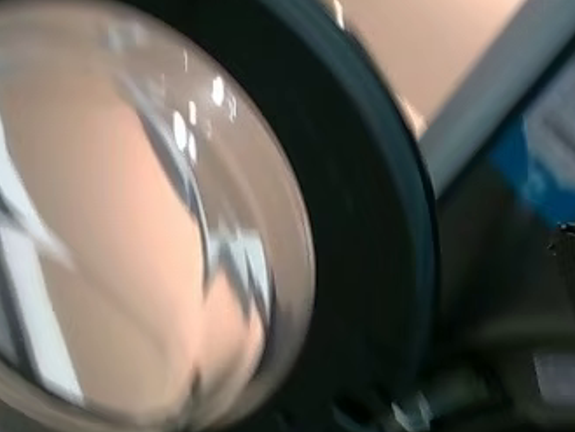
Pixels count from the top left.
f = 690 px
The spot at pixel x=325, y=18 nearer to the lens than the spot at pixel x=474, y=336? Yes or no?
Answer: Yes.
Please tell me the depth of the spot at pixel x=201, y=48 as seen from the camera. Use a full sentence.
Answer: The camera is separated from the spot at pixel x=201, y=48 by 0.325 m.
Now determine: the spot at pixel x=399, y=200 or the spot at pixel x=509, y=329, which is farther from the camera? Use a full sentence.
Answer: When the spot at pixel x=399, y=200 and the spot at pixel x=509, y=329 are compared by camera distance, the farther is the spot at pixel x=509, y=329.
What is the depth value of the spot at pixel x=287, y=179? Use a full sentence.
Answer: In this image, the depth of the spot at pixel x=287, y=179 is roughly 0.343 m.
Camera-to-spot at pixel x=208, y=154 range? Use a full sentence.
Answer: From the lens, the spot at pixel x=208, y=154 is about 0.344 m away.
